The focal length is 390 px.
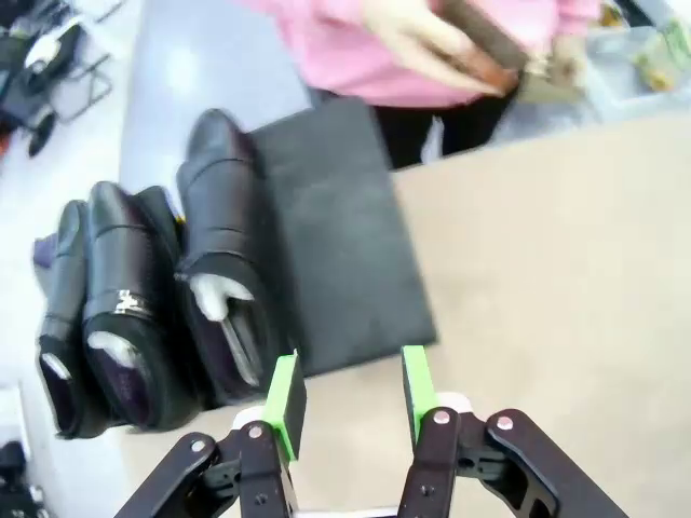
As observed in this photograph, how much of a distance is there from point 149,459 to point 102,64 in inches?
108.39

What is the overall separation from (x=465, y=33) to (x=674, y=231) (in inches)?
13.71

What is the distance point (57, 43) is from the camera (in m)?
1.72

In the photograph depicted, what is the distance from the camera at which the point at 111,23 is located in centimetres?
220.6

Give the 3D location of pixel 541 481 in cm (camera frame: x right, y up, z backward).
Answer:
(4.3, -4.8, -7.0)

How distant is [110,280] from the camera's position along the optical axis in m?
0.32

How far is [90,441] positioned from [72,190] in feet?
4.69

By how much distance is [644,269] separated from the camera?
0.36 m

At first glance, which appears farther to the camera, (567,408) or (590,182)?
(590,182)

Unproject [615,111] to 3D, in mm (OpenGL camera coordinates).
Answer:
(1098, 626, -1240)

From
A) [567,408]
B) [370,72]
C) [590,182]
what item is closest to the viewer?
[567,408]

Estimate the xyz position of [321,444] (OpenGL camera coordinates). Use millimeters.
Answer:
(-29, -203, -414)

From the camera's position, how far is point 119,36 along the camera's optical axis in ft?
7.03

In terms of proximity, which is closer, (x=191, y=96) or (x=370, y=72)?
(x=370, y=72)

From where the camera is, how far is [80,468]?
154.0cm

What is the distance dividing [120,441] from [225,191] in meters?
0.44

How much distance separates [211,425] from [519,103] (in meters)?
1.51

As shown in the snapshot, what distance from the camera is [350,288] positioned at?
0.36m

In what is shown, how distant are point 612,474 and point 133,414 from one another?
20.35 inches

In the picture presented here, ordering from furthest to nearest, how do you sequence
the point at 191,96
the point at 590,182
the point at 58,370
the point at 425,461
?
the point at 191,96, the point at 590,182, the point at 58,370, the point at 425,461

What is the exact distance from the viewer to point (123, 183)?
5.841ft

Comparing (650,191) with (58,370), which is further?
(650,191)

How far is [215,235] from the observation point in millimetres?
289
